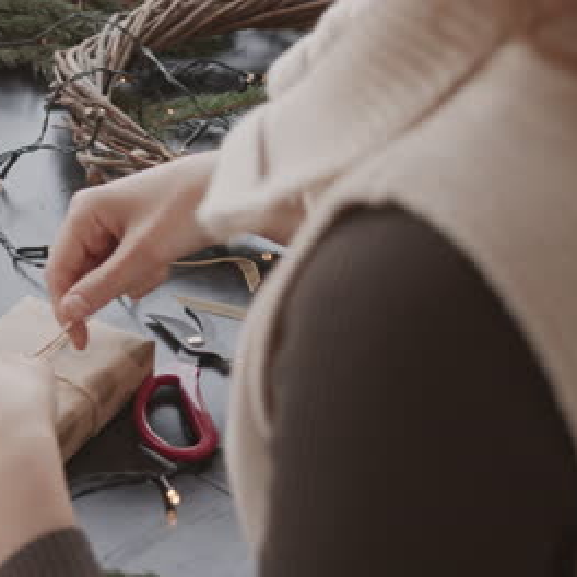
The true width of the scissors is 6 cm.
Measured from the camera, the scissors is 113 cm away.
